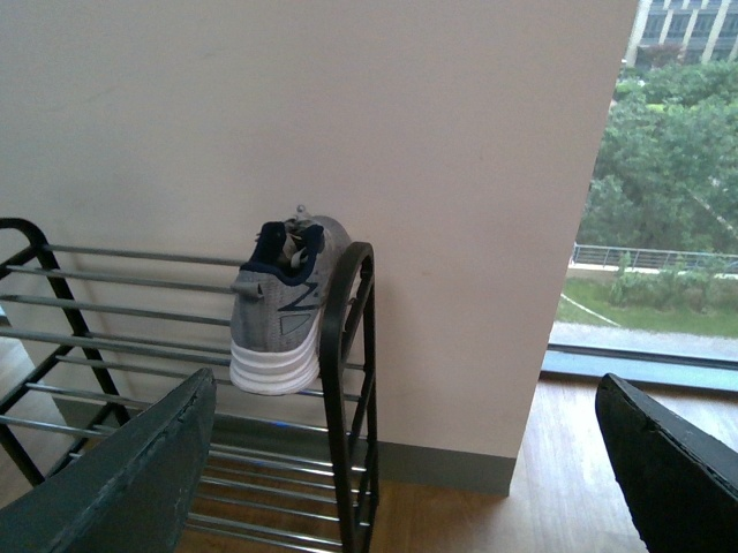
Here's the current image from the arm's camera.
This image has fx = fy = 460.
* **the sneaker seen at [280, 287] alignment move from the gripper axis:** 79 mm to the left; 117 mm down
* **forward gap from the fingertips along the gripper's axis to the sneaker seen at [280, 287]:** 238 mm
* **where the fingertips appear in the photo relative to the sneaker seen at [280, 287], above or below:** below
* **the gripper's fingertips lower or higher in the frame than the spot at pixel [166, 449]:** higher
